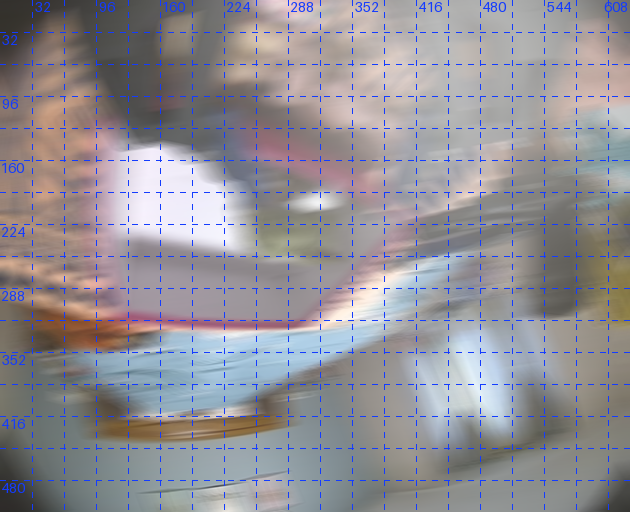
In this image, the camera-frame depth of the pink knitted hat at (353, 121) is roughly 19.0 cm.
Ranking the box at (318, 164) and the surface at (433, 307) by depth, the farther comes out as the surface at (433, 307).
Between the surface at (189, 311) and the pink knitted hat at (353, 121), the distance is 29.0 cm.
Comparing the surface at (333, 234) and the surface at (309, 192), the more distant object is the surface at (333, 234).
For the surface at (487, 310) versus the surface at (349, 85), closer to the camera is the surface at (349, 85).
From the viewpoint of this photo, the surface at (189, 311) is 27.5 cm away.
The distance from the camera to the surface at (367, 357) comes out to 258.8 cm.
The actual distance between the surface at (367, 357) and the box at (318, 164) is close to 270.9 cm.
